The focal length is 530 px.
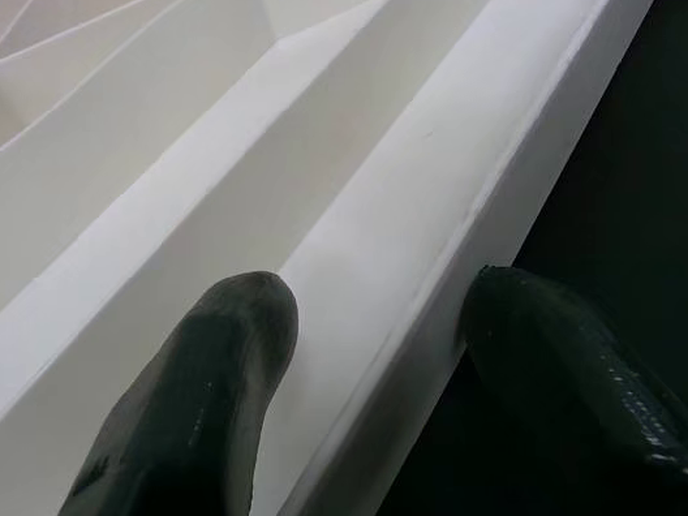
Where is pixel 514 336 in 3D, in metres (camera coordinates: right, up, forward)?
(0.026, -0.012, 0.081)

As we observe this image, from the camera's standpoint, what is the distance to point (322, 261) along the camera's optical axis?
0.411 feet

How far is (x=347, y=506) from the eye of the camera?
8.4cm

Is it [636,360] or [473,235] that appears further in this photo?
[473,235]

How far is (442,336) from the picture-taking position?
9.7cm

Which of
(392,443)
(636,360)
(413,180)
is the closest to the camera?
(636,360)

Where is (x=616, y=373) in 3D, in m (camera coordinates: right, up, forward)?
(0.033, -0.014, 0.065)

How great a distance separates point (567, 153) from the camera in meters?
0.125

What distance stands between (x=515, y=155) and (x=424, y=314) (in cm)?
3.7

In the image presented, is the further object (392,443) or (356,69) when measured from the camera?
(356,69)

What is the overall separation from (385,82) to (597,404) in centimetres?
10.8

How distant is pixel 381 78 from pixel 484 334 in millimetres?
86

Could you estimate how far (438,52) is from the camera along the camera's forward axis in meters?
0.156

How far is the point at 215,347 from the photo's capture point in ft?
0.221

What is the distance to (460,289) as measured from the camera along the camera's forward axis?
9.8cm

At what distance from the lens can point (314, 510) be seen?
76 mm

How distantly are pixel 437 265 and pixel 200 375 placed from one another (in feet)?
0.160

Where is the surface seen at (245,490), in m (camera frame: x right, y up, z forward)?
(-0.012, -0.029, 0.065)

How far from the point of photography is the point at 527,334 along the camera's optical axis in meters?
0.078

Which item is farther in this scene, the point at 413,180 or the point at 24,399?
the point at 413,180

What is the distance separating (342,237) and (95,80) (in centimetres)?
8.9

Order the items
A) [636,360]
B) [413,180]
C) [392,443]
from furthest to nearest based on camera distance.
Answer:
[413,180] → [392,443] → [636,360]

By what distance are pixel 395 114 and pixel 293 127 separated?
30 millimetres
